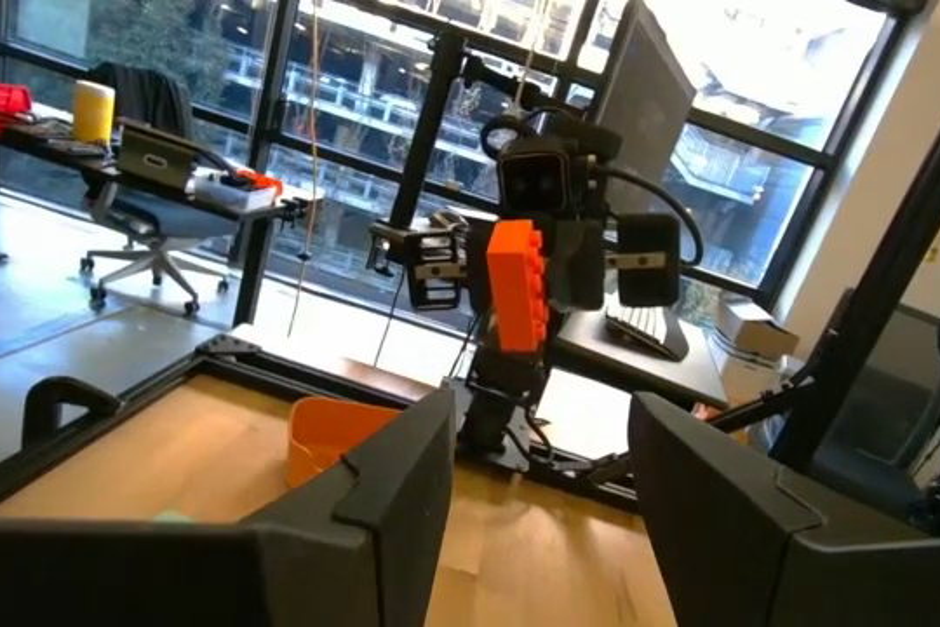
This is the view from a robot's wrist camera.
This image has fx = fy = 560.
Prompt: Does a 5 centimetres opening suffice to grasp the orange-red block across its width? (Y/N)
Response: Y

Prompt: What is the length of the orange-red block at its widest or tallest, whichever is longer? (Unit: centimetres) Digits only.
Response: 7.2

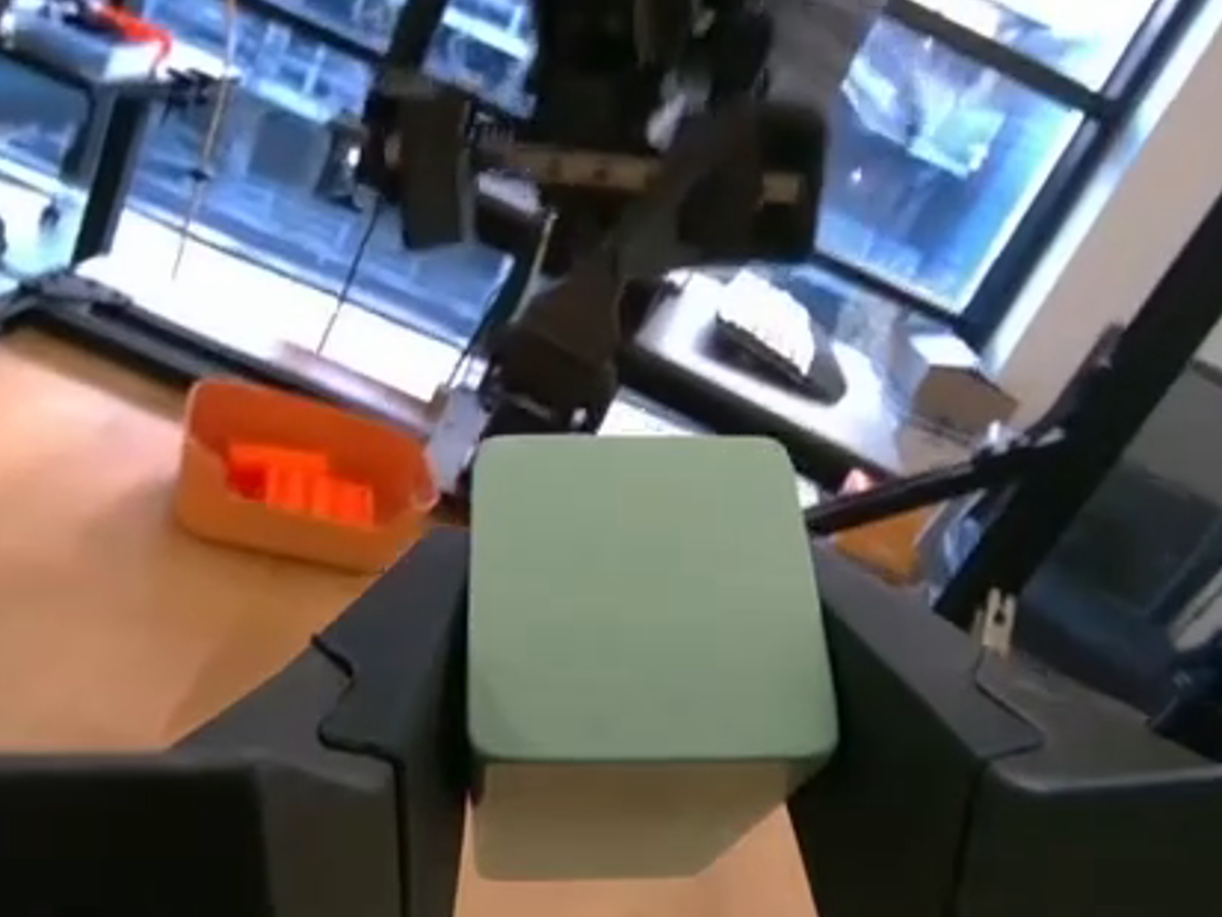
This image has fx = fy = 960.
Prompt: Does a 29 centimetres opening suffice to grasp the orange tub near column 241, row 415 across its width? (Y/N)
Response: Y

